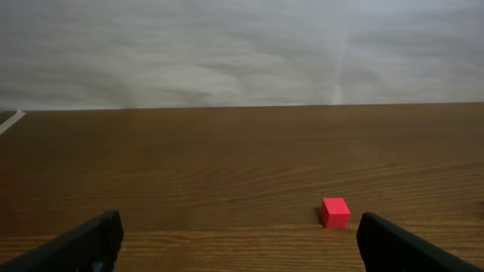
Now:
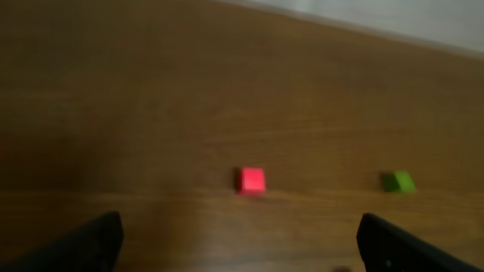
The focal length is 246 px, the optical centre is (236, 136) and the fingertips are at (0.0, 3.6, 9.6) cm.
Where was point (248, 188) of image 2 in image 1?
[333, 213]
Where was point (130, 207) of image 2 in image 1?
[227, 241]
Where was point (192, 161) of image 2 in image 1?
[275, 205]
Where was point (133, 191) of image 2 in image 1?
[228, 229]
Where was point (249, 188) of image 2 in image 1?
[334, 213]
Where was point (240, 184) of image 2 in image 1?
[324, 217]
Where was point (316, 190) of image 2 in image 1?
[406, 219]
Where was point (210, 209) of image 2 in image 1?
[300, 241]
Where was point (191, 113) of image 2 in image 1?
[267, 173]
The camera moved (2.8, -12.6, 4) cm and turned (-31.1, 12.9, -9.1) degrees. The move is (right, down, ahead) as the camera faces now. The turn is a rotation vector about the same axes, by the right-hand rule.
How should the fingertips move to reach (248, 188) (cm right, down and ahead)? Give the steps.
Same point in image 1: (333, 213)
Lens distortion: small
With the camera's turn undone = (333, 213) rotated by (31.1, -12.9, 9.1) degrees = (269, 85)
Disparity in y = 85 − 188 = -103 px
Pixels from centre = 85 − 136 = -51 px
Depth = (focal length × move down − pixels from centre × move ahead) / disparity = (246 × (-12.6) − (-51) × 4) / (-103) = (-3099.6 − (-204)) / (-103) = -2895.6 / (-103) = 28.1 cm
Right of the camera = (x − centre x) × depth / focal length = (248 − 236) × 28.1 / 246 = 1.4 cm
Down from the camera = (y − centre y) × depth / focal length = (188 − 136) × 28.1 / 246 = 5.9 cm
From the fingertips = (right, down, depth) − fingertips = (1.4, 5.9, 28.1) − (0.0, 3.6, 9.6) = (1.4, 2.3, 18.5) cm
Is that point where the fingertips would close? no
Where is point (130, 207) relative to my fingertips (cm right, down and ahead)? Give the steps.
Same point in image 1: (227, 241)
Lens distortion: small
With the camera's turn undone = (227, 241) rotated by (31.1, -12.9, 9.1) degrees = (166, 96)
Disparity in y = 96 − 207 = -111 px
Pixels from centre = 96 − 136 = -40 px
Depth = (focal length × move down − pixels from centre × move ahead) / disparity = (246 × (-12.6) − (-40) × 4) / (-111) = (-3099.6 − (-160)) / (-111) = -2939.6 / (-111) = 26.5 cm
Right of the camera = (x − centre x) × depth / focal length = (130 − 236) × 26.5 / 246 = -11.4 cm
Down from the camera = (y − centre y) × depth / focal length = (207 − 136) × 26.5 / 246 = 7.6 cm
From the fingertips = (right, down, depth) − fingertips = (-11.4, 7.6, 26.5) − (0.0, 3.6, 9.6) = (-11.4, 4.0, 16.9) cm
Is that point where the fingertips would close? no
